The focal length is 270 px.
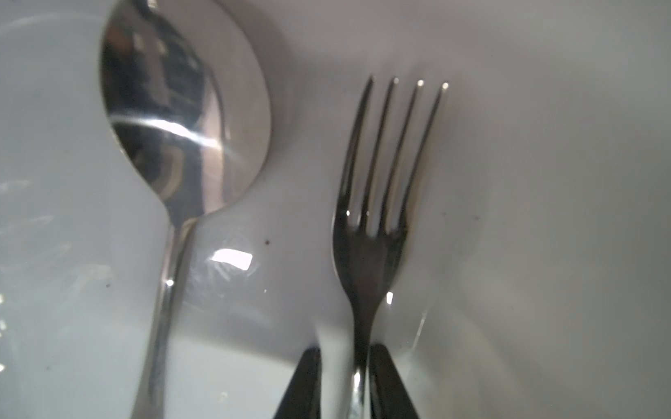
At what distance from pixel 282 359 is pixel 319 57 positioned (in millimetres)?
89

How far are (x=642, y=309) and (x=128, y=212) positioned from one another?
17.0cm

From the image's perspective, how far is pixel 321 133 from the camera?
0.233ft

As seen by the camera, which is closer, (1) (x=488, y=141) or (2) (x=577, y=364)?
(1) (x=488, y=141)

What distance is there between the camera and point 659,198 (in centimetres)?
8.2

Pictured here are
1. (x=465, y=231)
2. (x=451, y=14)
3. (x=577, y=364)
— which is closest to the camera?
(x=451, y=14)

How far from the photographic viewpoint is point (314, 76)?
0.217ft

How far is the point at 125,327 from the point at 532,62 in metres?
0.135

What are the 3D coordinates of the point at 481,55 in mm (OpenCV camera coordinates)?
(35, -35, 66)

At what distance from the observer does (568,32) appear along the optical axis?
6.6 cm

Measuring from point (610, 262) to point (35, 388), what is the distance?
19.4 cm

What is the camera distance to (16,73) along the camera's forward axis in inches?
2.47

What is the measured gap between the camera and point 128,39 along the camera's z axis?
0.061 m

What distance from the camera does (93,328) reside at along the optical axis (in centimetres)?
8.6

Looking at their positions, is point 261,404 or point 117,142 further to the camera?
point 261,404

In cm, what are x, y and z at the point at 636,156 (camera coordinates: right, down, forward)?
(8.6, -1.4, 7.7)

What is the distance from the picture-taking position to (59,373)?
0.301 ft

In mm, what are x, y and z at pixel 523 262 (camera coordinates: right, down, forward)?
(61, 16, 88)

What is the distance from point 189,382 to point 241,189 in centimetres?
7.1

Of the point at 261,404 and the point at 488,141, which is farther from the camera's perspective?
the point at 261,404

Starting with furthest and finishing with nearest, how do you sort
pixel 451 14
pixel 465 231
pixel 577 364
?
1. pixel 577 364
2. pixel 465 231
3. pixel 451 14

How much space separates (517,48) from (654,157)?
54 millimetres

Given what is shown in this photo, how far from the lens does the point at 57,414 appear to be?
9.8 cm
